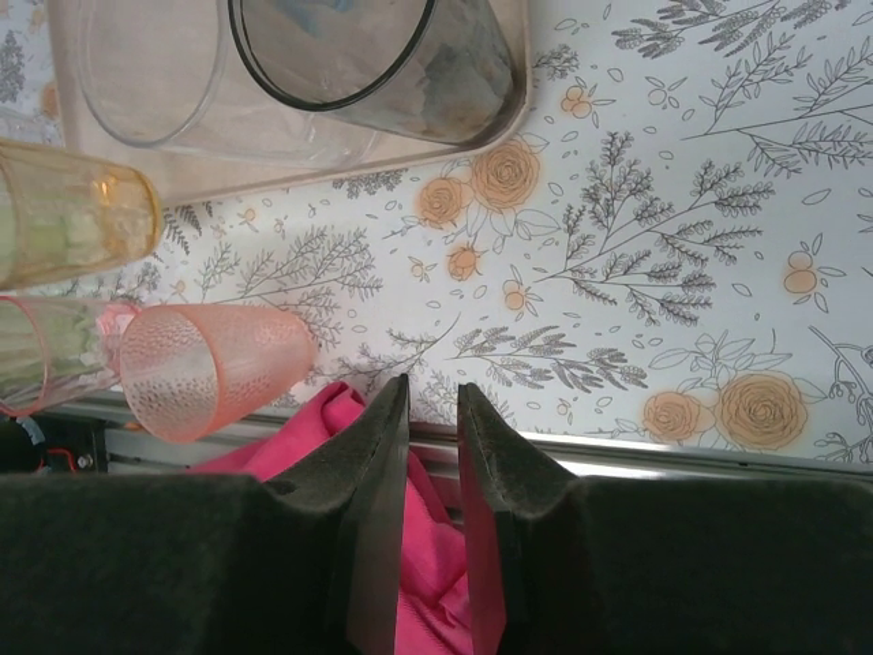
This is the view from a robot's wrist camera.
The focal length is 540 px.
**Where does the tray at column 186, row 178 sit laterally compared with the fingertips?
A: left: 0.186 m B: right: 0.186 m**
A

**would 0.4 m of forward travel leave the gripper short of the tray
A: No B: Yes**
A

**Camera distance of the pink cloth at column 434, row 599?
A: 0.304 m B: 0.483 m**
A

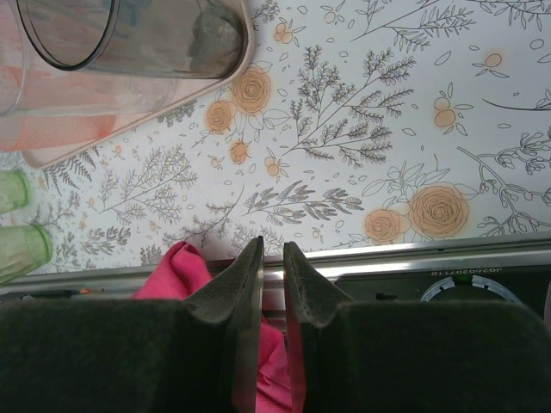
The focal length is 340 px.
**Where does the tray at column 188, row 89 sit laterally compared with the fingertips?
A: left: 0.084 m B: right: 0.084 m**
A

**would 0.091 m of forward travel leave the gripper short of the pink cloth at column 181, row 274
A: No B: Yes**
A

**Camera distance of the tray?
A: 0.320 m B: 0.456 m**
A

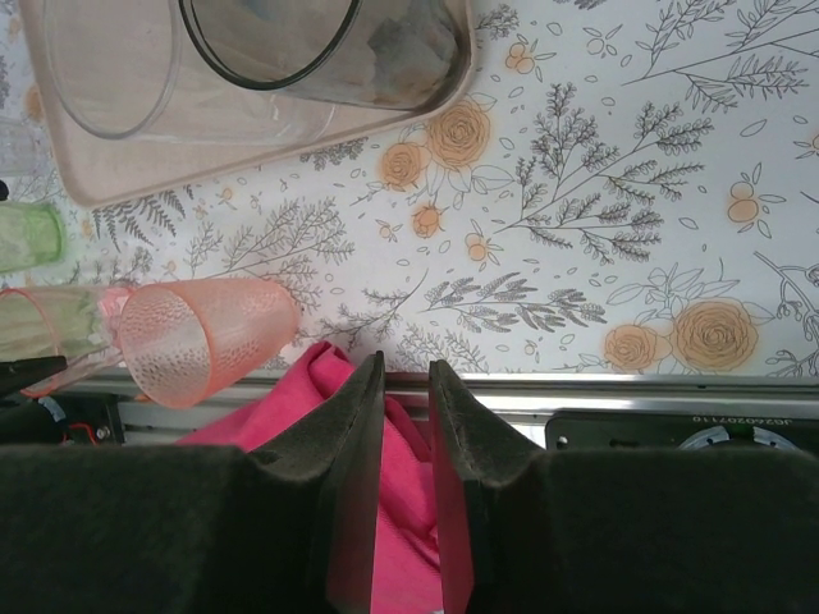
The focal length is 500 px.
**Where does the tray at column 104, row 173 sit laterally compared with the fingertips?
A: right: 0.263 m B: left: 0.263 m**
B

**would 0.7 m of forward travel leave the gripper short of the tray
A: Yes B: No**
B

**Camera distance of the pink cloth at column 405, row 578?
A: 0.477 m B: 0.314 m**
B

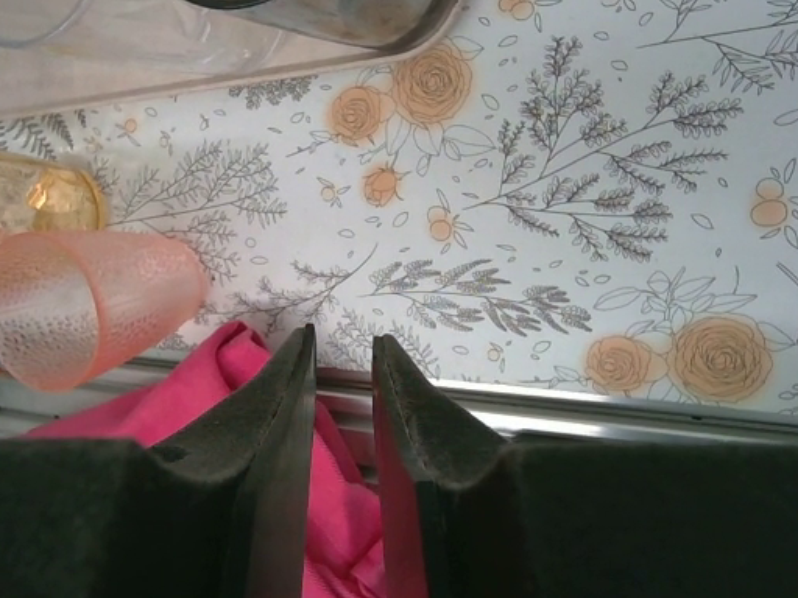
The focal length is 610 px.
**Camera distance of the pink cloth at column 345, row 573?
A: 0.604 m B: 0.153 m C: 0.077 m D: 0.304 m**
D

